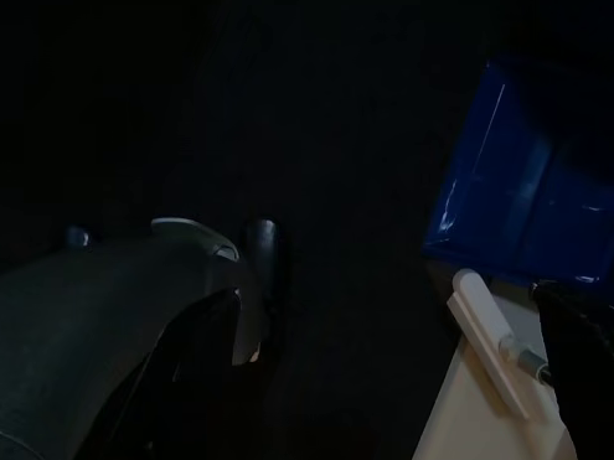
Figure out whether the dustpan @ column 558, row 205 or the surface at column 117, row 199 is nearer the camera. The dustpan @ column 558, row 205
